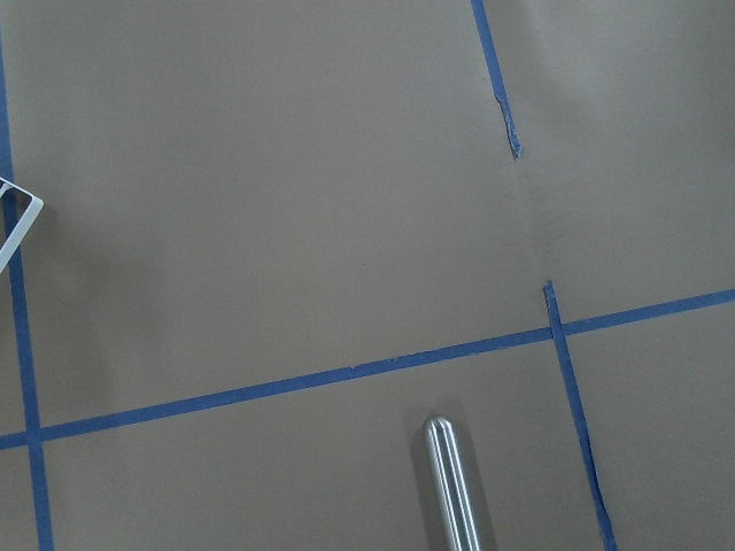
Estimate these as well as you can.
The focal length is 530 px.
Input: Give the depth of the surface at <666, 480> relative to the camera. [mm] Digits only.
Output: 416
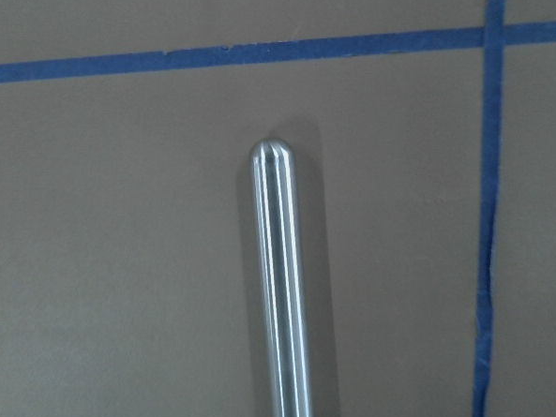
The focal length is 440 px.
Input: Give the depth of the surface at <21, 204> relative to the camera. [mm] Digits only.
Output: 258
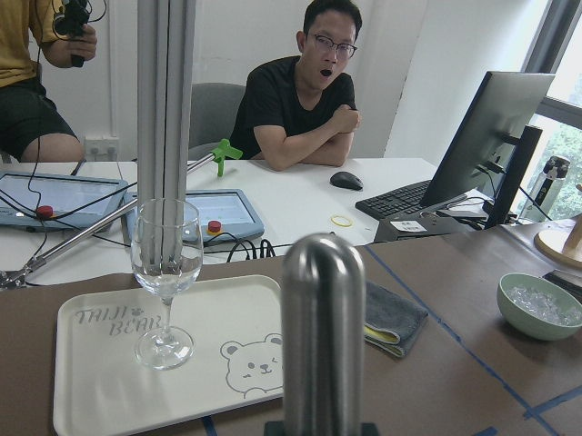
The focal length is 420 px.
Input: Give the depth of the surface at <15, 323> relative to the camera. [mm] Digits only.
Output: 529
